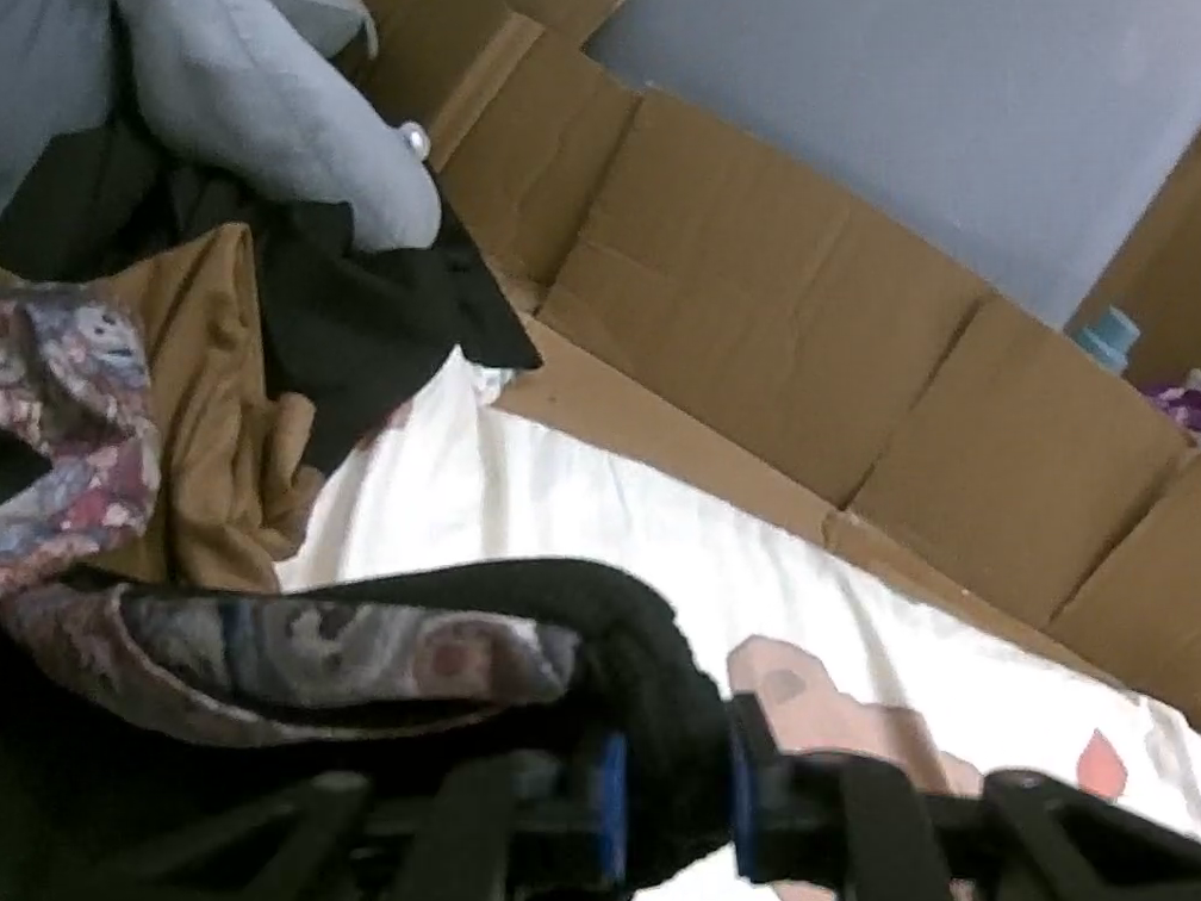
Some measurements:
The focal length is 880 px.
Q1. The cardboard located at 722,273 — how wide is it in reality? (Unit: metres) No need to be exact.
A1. 0.29 m.

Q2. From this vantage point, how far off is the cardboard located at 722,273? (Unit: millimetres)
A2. 658 mm.

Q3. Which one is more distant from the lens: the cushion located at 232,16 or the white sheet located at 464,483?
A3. The white sheet.

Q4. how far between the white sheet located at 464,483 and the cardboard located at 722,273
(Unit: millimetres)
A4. 286 mm.

